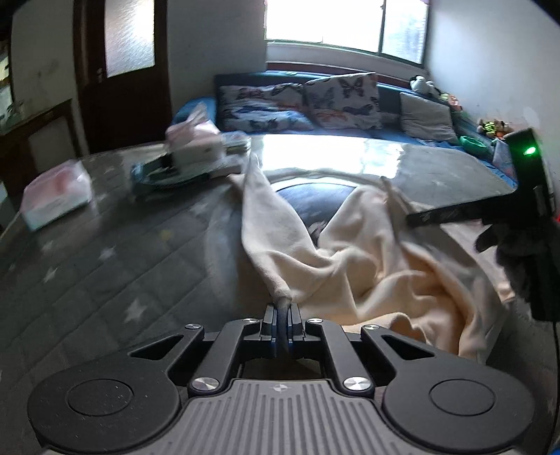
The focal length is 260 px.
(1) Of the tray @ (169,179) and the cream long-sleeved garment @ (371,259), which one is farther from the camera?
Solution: tray
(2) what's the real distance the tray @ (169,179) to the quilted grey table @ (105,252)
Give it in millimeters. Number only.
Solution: 148
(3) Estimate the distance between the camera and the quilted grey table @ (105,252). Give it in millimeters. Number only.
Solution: 258
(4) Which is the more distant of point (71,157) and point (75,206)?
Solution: point (71,157)
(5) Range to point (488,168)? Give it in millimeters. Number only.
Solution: 587
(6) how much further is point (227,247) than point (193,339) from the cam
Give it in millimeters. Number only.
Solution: 193
